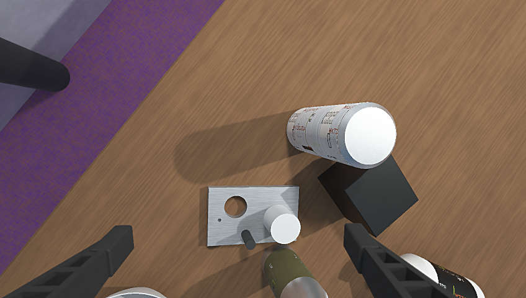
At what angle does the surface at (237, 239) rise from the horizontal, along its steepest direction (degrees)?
0°.
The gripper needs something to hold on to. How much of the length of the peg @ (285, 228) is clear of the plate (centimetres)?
3cm.
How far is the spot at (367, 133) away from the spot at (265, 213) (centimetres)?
17cm.
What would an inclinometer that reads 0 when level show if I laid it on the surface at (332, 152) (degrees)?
90°.
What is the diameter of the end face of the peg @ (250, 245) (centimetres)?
1cm.
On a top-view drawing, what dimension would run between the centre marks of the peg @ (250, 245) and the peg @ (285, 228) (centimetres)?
4cm.
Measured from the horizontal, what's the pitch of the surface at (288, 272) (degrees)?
90°.
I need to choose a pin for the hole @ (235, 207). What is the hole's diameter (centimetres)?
3cm.
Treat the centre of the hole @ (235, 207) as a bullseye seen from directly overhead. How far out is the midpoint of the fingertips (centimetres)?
5cm.
